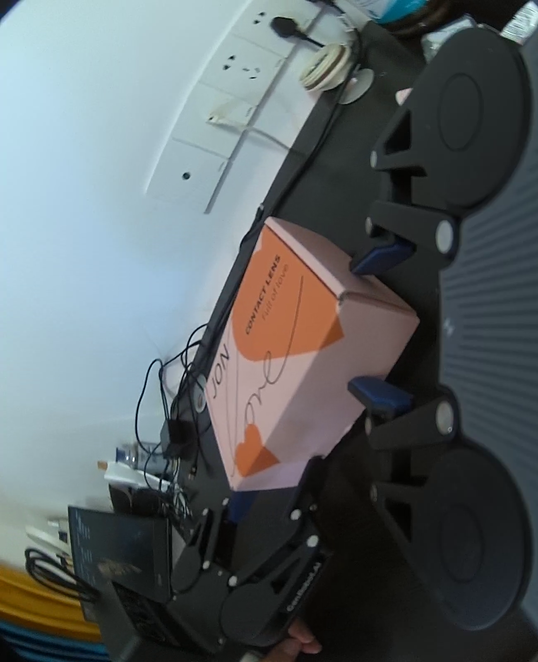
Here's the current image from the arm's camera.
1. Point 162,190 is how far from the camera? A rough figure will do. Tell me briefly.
Approximately 365 mm.
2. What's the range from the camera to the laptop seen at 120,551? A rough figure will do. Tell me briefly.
Roughly 478 mm from the viewpoint.
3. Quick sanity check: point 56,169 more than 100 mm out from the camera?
Yep
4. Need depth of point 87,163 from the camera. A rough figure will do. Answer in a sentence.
The camera is 304 mm from point 87,163.
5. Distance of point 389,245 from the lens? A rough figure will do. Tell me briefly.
93 mm from the camera.
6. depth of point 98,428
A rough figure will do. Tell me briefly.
582 mm, roughly.
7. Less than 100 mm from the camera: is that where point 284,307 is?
Nope
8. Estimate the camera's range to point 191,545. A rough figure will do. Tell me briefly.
Roughly 199 mm from the viewpoint.
